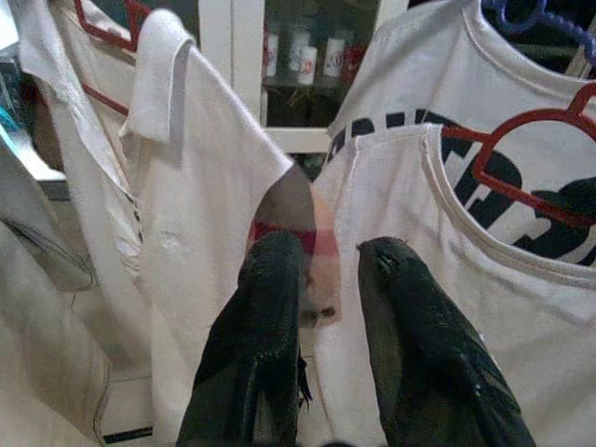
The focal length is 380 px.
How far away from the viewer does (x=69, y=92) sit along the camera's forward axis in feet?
1.136

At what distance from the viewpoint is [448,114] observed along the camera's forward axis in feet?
1.278

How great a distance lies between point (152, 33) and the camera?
0.240 metres

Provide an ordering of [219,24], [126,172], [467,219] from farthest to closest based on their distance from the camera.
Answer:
[219,24] > [126,172] > [467,219]

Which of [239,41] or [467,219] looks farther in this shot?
[239,41]

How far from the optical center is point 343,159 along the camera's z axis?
34.4cm

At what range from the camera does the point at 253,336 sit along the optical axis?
6.3 cm

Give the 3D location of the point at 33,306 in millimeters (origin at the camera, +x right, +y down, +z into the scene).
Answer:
(-253, 77, 355)

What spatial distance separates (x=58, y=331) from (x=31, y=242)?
14.1 centimetres

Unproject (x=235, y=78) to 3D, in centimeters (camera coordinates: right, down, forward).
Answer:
(-14.3, -31.5, 81.0)

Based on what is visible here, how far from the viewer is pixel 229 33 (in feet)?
2.473

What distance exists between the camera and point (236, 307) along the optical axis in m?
0.071

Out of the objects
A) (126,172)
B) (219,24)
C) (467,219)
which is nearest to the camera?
(467,219)

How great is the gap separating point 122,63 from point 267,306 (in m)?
0.316

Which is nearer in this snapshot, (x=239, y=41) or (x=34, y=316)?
(x=34, y=316)

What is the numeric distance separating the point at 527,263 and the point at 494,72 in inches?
7.56

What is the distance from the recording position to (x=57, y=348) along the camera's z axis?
36.5 centimetres

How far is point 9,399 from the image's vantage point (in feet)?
0.810

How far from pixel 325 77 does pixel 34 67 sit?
0.673 meters

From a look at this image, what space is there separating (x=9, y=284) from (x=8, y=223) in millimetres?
116

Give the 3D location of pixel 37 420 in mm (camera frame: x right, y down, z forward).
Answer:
(-183, 135, 262)

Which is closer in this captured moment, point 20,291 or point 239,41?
point 20,291

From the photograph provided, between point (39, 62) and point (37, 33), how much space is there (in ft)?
0.082
